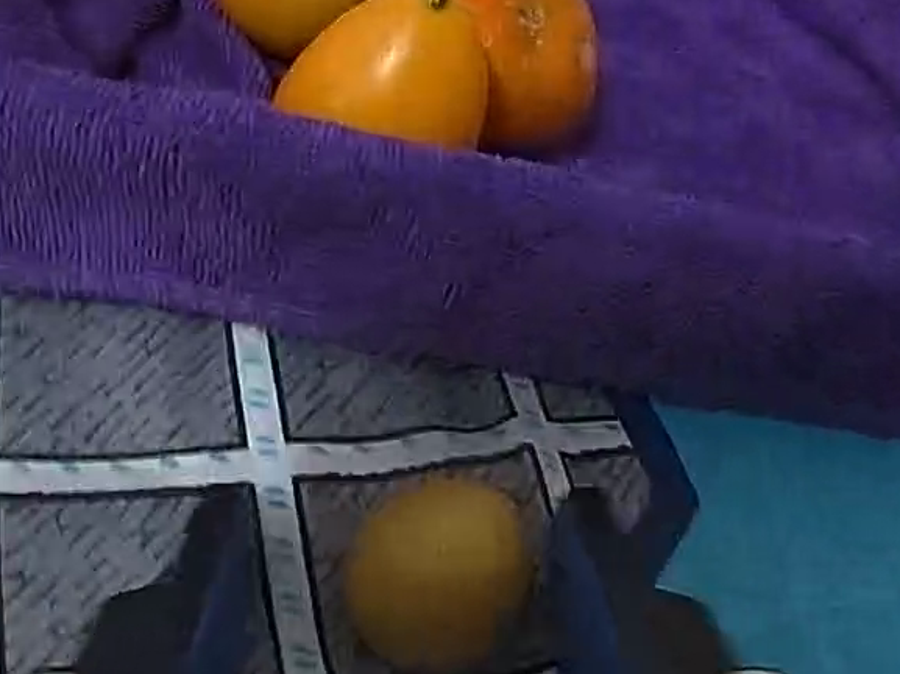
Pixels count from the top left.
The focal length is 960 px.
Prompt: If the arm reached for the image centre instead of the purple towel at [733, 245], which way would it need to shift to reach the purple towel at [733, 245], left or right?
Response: right

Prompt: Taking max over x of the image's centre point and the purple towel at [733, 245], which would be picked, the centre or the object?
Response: the object

